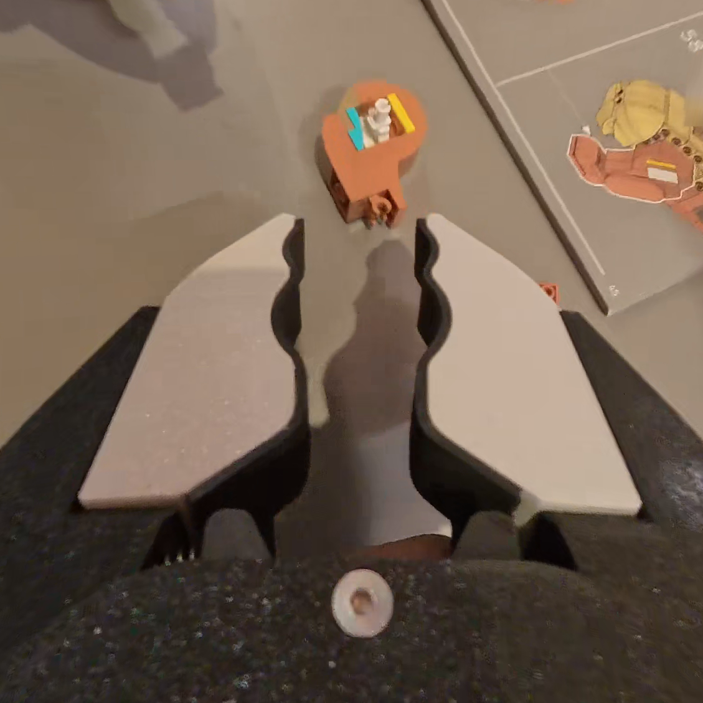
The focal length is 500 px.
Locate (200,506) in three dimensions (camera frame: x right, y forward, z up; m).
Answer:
(-0.019, 0.068, -0.018)

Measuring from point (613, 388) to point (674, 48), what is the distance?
19.1 centimetres

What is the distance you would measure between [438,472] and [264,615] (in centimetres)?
3.1

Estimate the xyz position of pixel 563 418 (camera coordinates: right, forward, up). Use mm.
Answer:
(31, 76, -9)

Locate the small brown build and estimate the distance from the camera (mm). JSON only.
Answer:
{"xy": [368, 141], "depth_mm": 160}

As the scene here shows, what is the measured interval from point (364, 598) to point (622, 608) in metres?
0.026

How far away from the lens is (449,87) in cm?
17.9

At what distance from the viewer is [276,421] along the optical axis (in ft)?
0.249

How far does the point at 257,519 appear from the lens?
3.13 inches

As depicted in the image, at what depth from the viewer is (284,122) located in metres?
0.173

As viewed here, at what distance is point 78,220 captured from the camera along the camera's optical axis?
164mm

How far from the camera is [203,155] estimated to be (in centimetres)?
16.9

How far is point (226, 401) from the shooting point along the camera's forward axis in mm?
78

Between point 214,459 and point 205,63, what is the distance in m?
0.164

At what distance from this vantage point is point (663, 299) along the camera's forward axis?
17.5 cm
